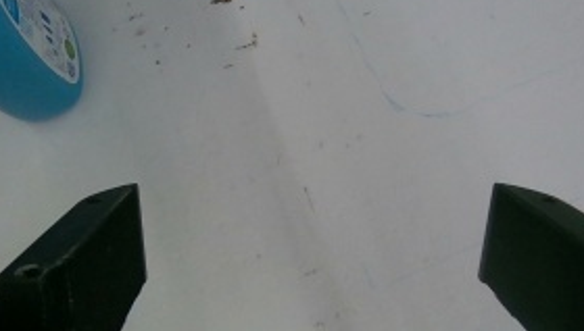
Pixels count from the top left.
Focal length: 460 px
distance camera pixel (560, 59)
0.273 meters
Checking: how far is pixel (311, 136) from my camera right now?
0.257 meters
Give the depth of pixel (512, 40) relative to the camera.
0.274 meters
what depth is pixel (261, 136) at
0.256 meters
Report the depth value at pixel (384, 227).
0.249 meters
